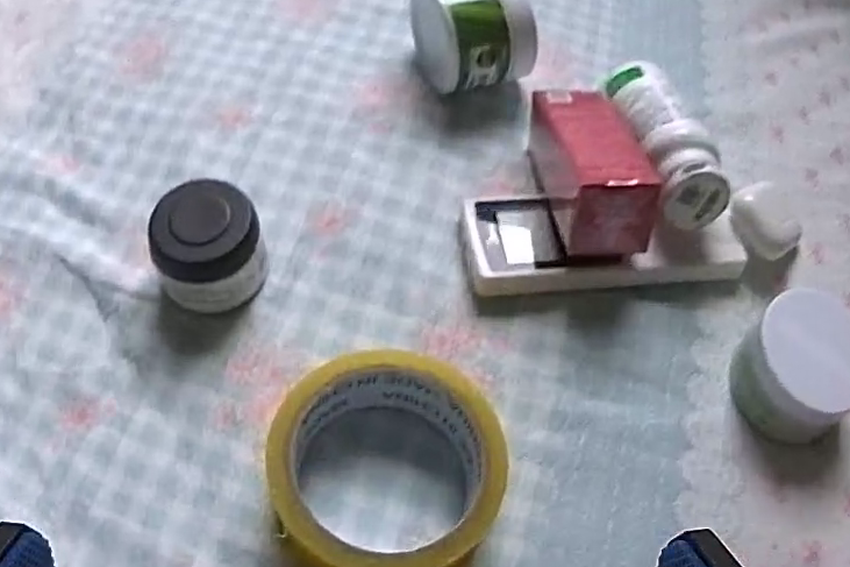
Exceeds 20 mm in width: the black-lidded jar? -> yes
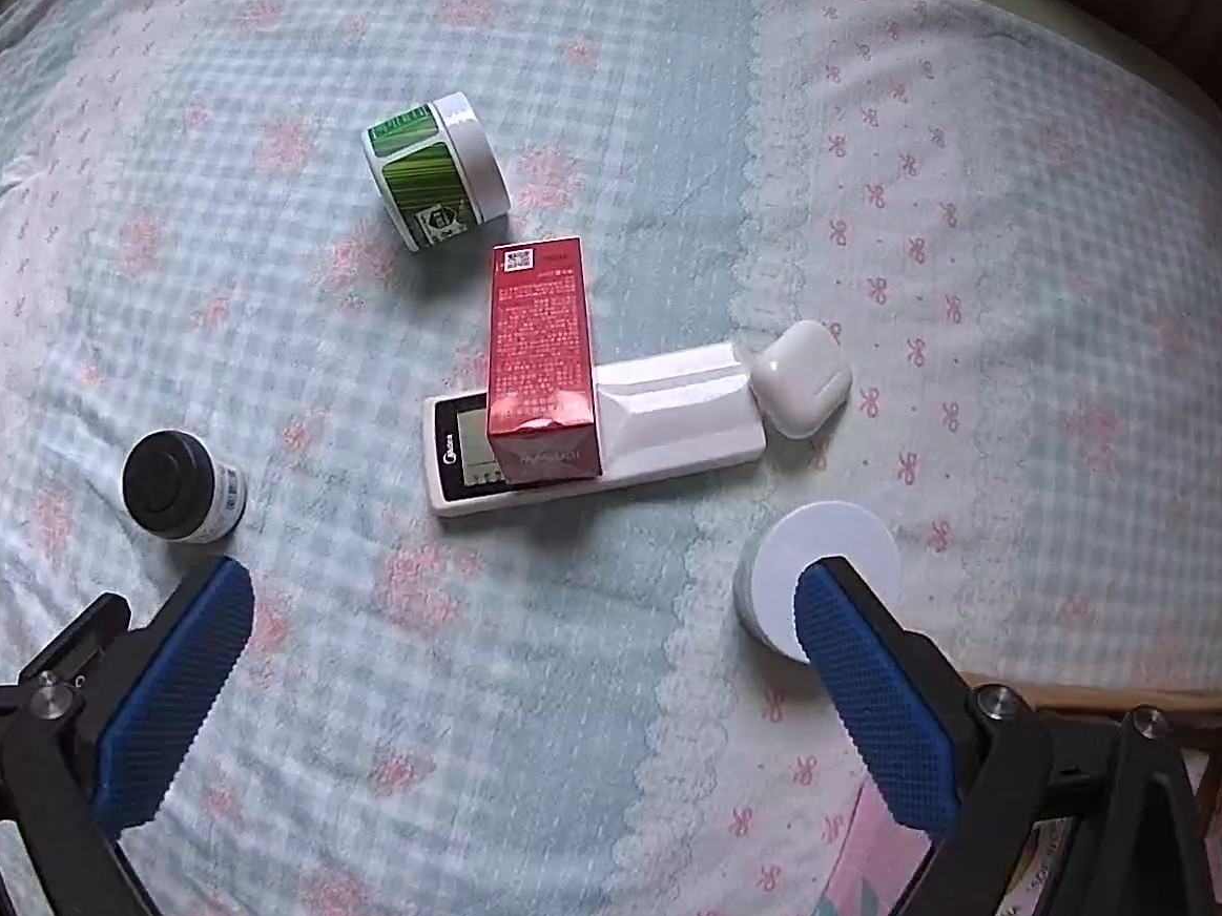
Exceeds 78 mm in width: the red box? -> no
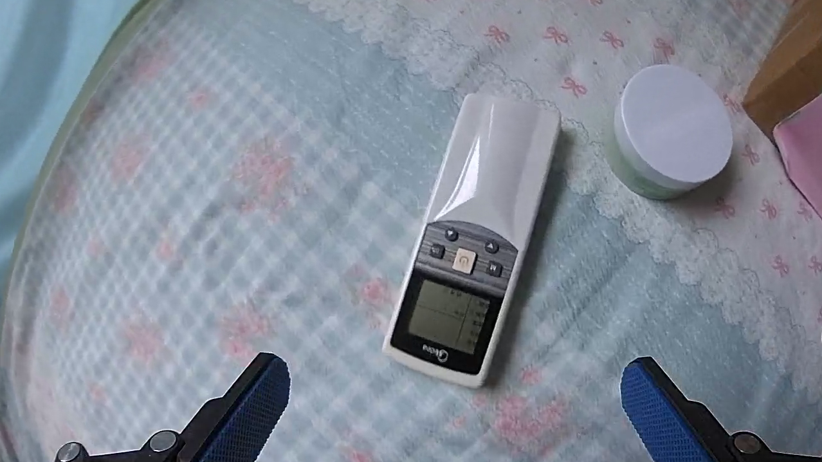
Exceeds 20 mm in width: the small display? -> yes
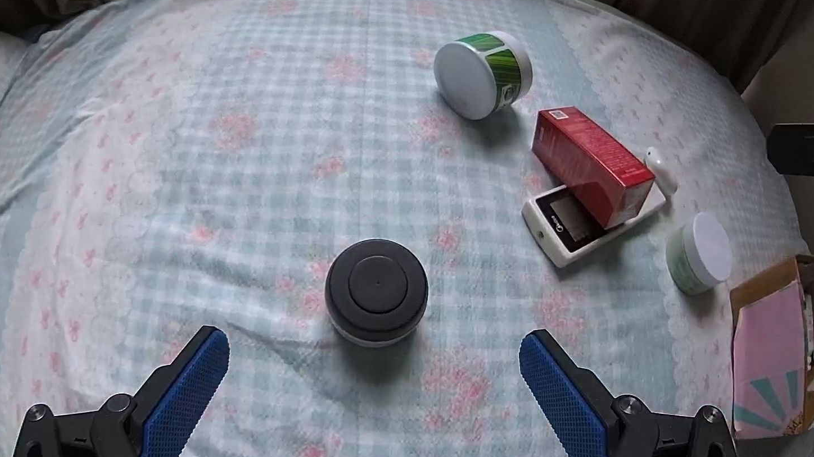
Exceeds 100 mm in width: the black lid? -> no
